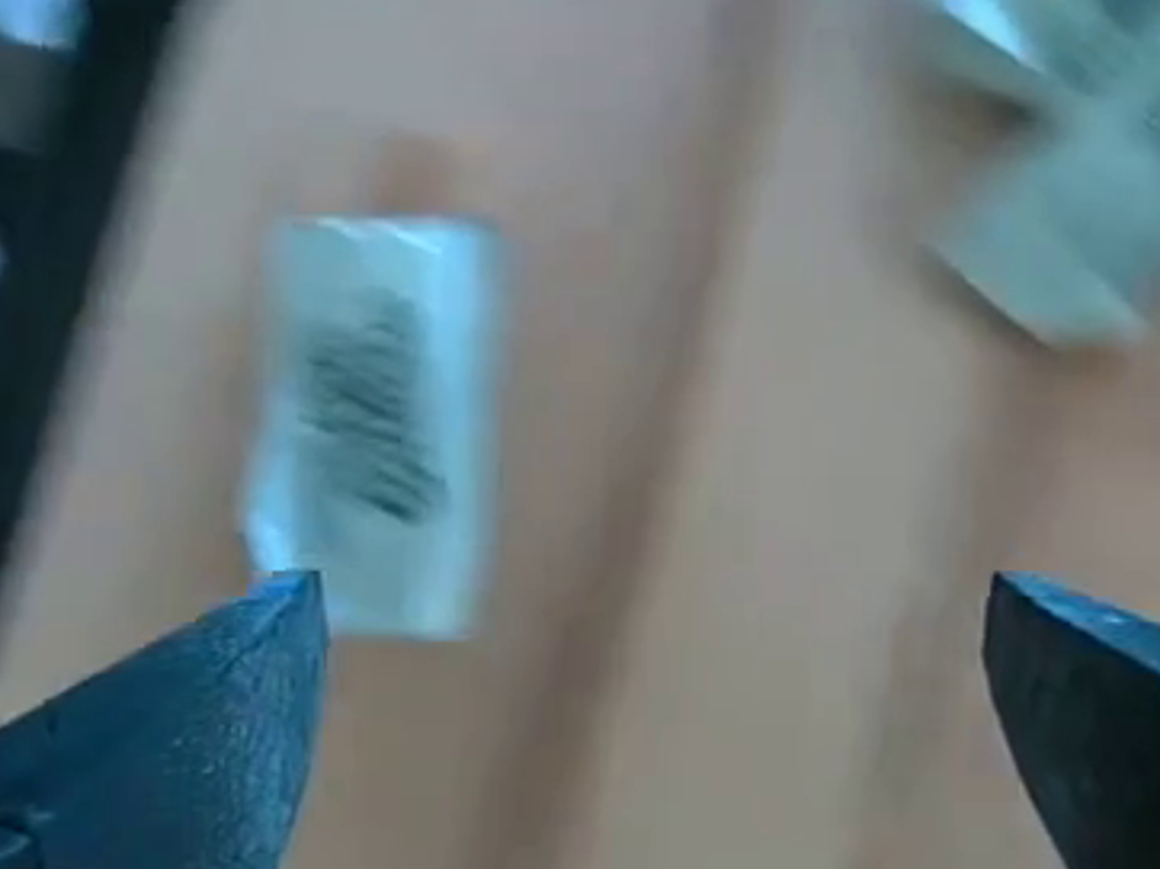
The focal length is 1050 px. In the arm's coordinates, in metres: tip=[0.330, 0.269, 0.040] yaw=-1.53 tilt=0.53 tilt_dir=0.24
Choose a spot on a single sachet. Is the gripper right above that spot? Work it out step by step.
Single sachet: at (370, 412)
Where the gripper would land: (678, 610)
Gap right in the picture: about -0.046 m
Gap up in the picture: about 0.029 m
Picture right, in the arm's axes = (cos(yaw), sin(yaw)) = (cos(-1.53), sin(-1.53)) = (0.041, -0.999)
Picture up, in the arm's axes = (-sin(yaw), cos(yaw)) = (0.999, 0.041)
Move = gap right * picture right + gap up * picture up = -0.046 * (0.041, -0.999) + 0.029 * (0.999, 0.041) = (0.027, 0.047) m
New position = tip + move = (0.330, 0.269) + (0.027, 0.047) = (0.357, 0.316) m
Distance to move = sqrt(0.027^2 + 0.047^2) = 0.054 m
Lined up (within 0.02 m)? 0.054 >= 0.02, so no
